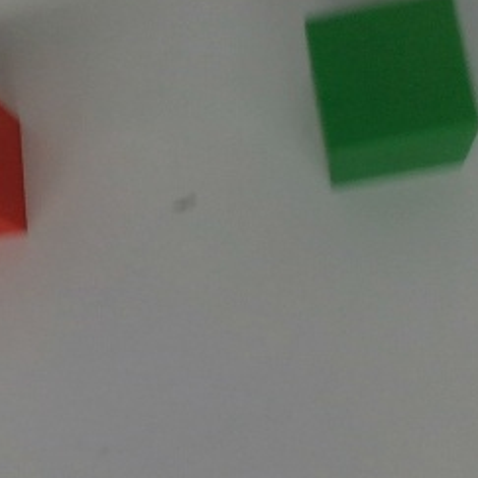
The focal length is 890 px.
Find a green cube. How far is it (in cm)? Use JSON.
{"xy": [396, 105], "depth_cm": 28.8}
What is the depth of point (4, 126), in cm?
34.1
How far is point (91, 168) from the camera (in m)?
0.357
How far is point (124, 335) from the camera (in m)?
0.345
